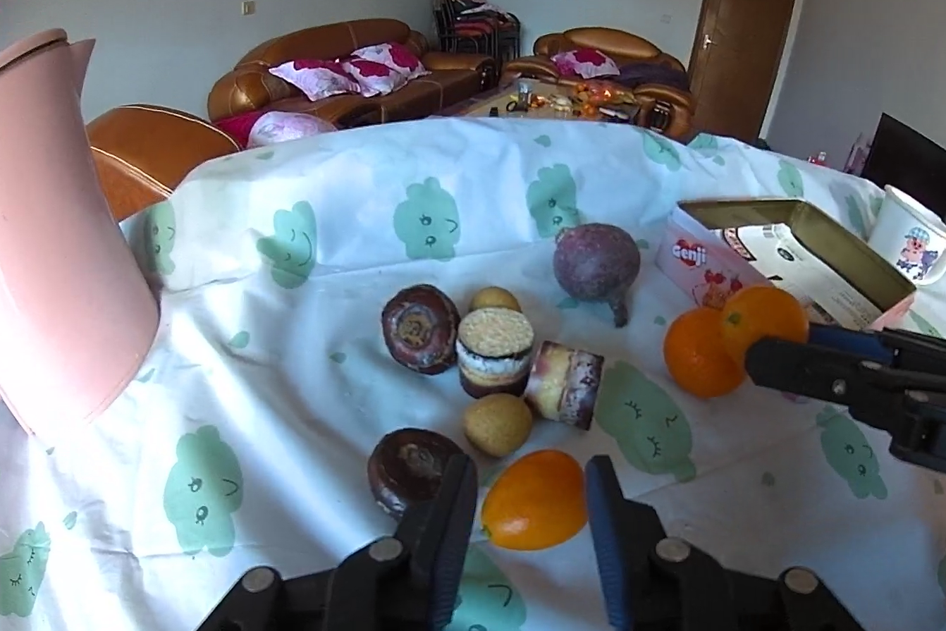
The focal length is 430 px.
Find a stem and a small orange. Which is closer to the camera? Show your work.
Stem: pixel (620, 314), depth: about 24.0 cm
Small orange: pixel (534, 497), depth: about 13.5 cm
Comparison: 13.5 < 24.0
Answer: small orange
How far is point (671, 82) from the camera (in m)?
2.878
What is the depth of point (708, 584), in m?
0.067
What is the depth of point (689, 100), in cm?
280.0
